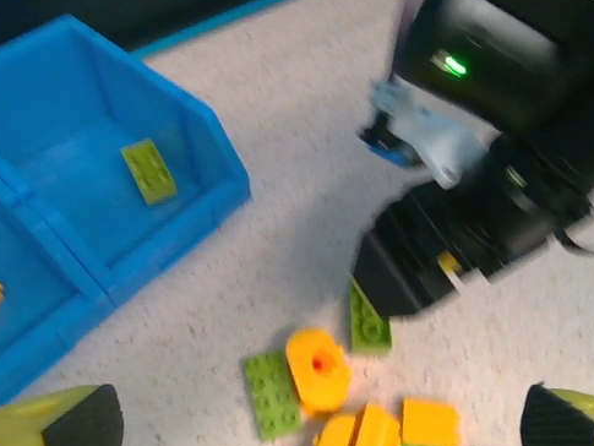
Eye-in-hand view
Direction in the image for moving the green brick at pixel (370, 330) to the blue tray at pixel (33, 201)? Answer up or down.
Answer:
up
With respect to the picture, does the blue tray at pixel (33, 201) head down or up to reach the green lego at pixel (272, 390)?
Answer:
down
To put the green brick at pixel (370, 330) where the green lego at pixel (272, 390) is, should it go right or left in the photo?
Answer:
left
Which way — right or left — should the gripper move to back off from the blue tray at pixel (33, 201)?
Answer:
right
